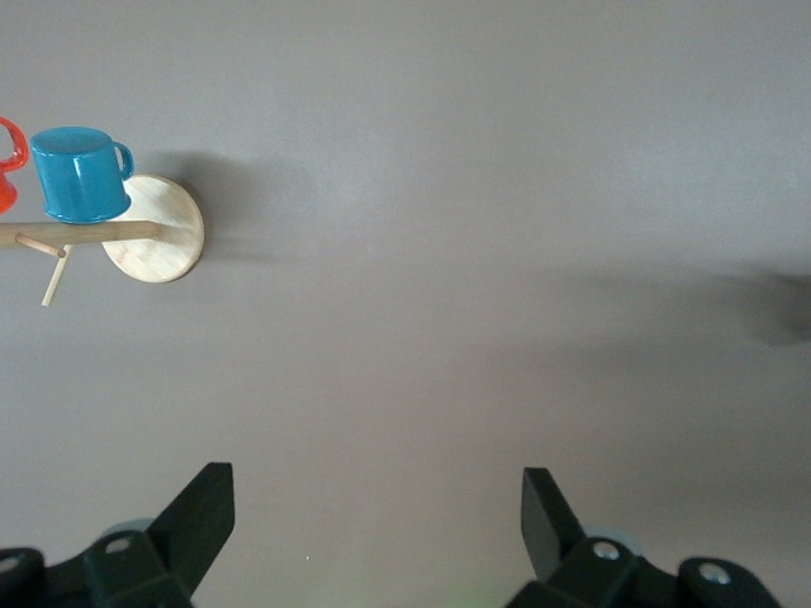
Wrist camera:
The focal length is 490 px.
Question: Is the cup near (83, 177) still farther away than 10 cm along the line the tool tip is pointing? Reply YES or NO.
Answer: YES

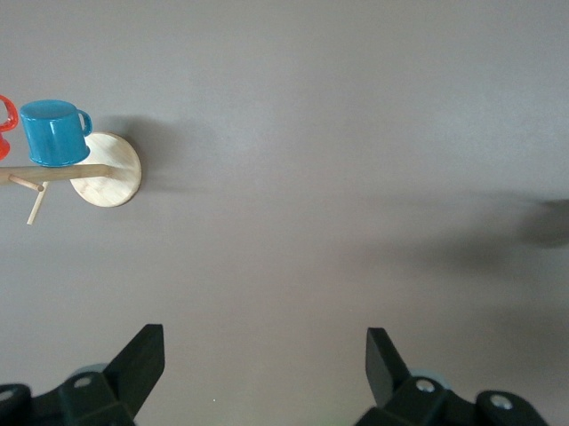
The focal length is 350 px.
Question: Is the cup near (56, 133) still farther away than 61 cm along the line the tool tip is pointing? Reply YES or NO.
Answer: NO

